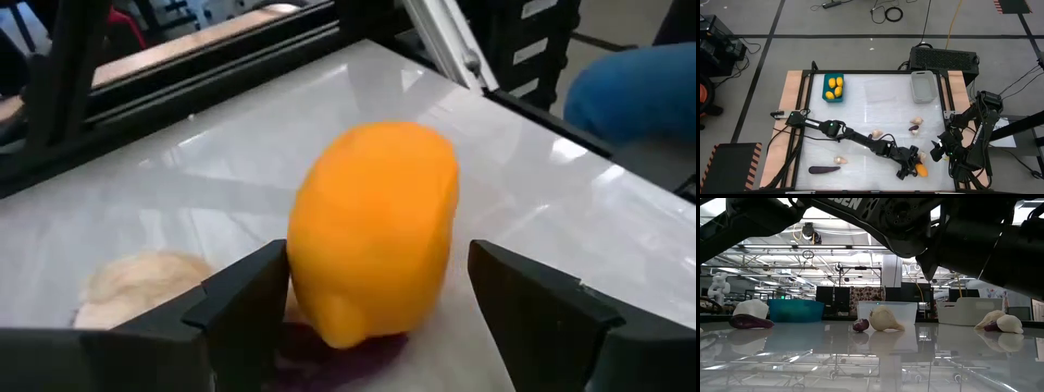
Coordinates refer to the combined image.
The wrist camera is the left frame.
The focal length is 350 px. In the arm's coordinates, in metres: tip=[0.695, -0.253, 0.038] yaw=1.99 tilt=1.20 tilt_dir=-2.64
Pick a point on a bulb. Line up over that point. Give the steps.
Bulb: pixel (136, 286)
Spot straight below the gripper: (383, 260)
Error right in the image ≈ -0.073 m
Error up in the image ≈ -0.009 m
Image right, in the arm's axes = (cos(yaw), sin(yaw)) = (cos(1.99), sin(1.99)) = (-0.407, 0.913)
Image up, in the arm's axes = (-sin(yaw), cos(yaw)) = (-0.913, -0.407)
Move = error right * image right + error up * image up = -0.073 * (-0.407, 0.913) + (-0.009) * (-0.913, -0.407) = (0.038, -0.063) m
New position = tip + move = (0.695, -0.253) + (0.038, -0.063) = (0.733, -0.316) m
Length of the move = sqrt(0.038^2 + (-0.063)^2) = 0.074 m
Lined up before moving (within 0.02 m)? 0.074 >= 0.02, so no
